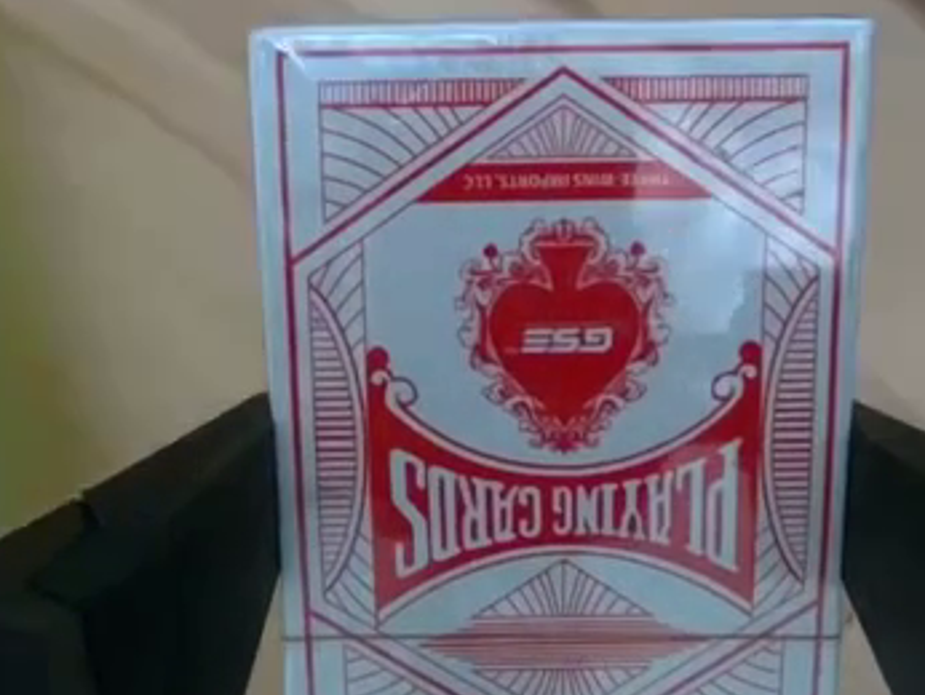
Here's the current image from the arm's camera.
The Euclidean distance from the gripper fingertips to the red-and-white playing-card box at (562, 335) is 2 centimetres.
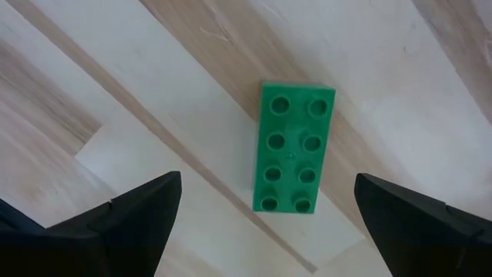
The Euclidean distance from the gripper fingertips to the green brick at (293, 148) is 2 centimetres.
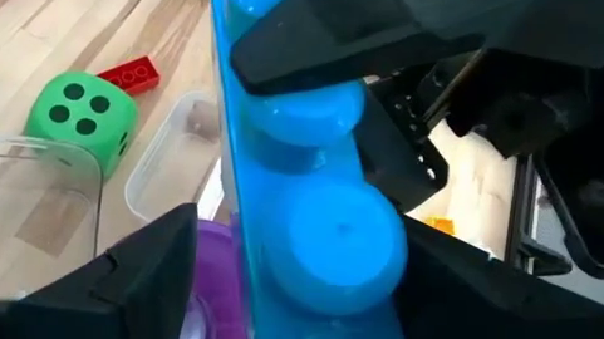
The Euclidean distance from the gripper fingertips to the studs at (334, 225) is 4 centimetres.
